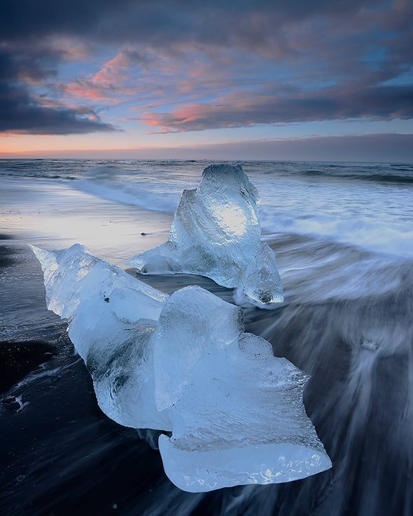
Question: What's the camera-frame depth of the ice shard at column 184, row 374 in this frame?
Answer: 35.9 inches.

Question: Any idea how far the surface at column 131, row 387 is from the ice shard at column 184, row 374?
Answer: 6.0 inches.

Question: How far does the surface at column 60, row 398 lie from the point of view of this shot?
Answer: 40.8 inches.

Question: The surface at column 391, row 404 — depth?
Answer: 41.0 inches.

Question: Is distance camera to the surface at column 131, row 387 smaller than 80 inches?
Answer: Yes.

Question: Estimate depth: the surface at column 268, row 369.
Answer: 39.9 inches.

